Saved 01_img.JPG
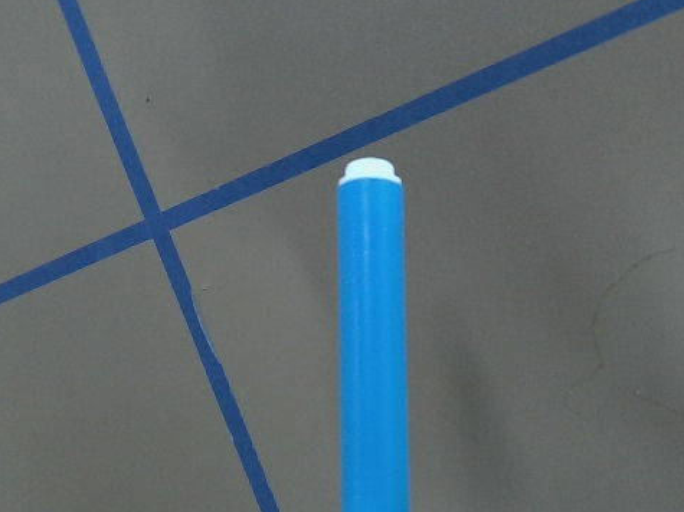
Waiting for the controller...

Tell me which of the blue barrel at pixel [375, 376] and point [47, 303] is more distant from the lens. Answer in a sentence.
Of the blue barrel at pixel [375, 376] and point [47, 303], the one sitting further away is point [47, 303].
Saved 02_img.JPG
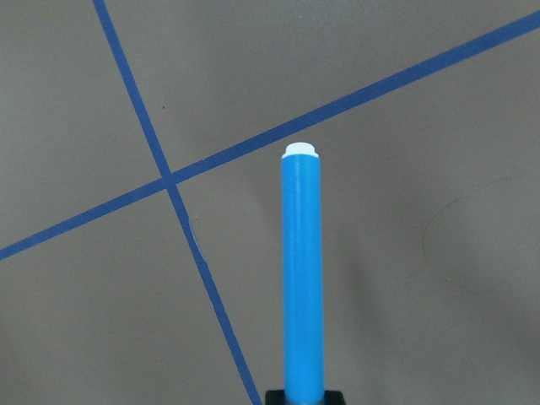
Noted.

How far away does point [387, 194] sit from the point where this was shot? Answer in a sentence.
Point [387, 194] is at a depth of 0.286 m.
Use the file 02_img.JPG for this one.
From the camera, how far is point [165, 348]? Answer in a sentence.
As far as I can tell, point [165, 348] is 0.354 m from the camera.
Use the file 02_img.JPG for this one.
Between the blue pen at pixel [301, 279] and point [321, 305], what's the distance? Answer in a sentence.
The real-world distance between the blue pen at pixel [301, 279] and point [321, 305] is approximately 0.013 m.
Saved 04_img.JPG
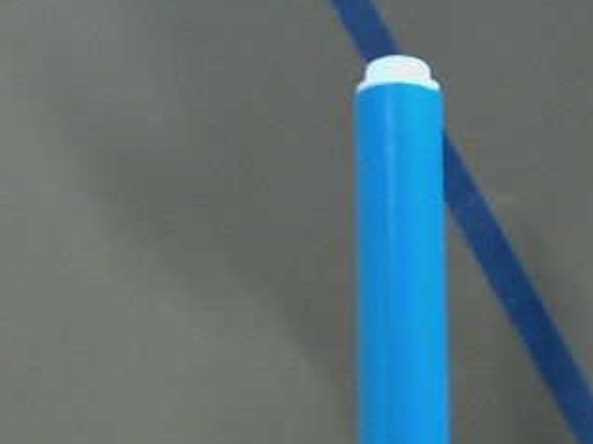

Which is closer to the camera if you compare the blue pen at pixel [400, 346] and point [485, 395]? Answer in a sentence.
Between the blue pen at pixel [400, 346] and point [485, 395], the lens is nearest to the blue pen at pixel [400, 346].
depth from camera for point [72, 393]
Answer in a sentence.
Along the camera's viewing axis, point [72, 393] is 0.264 m out.
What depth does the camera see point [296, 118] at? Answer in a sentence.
From the viewpoint of this photo, point [296, 118] is 0.255 m away.
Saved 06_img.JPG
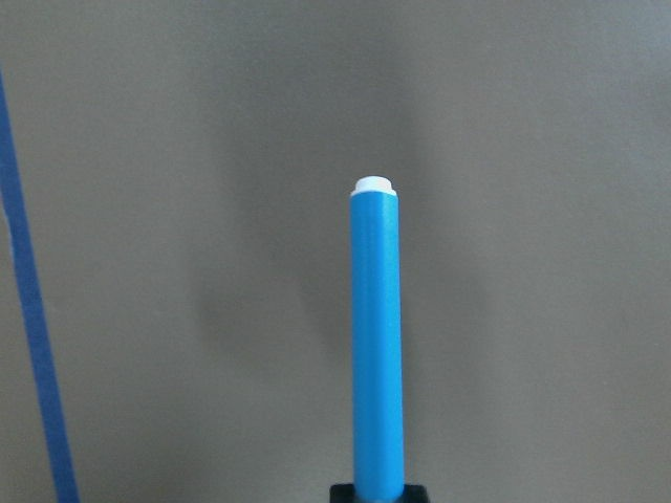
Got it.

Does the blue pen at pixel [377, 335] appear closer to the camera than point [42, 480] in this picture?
Yes
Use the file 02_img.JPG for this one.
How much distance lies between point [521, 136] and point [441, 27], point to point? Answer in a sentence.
The estimated distance from point [441, 27] to point [521, 136] is 0.090 m.
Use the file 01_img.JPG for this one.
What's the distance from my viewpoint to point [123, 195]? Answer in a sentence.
From the lens, point [123, 195] is about 0.329 m away.
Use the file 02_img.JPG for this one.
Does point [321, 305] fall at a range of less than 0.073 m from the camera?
No
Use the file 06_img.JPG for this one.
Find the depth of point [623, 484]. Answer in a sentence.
Point [623, 484] is at a depth of 0.255 m.
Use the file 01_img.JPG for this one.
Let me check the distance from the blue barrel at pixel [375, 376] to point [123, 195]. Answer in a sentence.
The distance from the blue barrel at pixel [375, 376] to point [123, 195] is 0.226 m.
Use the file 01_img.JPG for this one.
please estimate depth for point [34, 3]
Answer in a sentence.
Looking through the camera, point [34, 3] is about 0.326 m away.
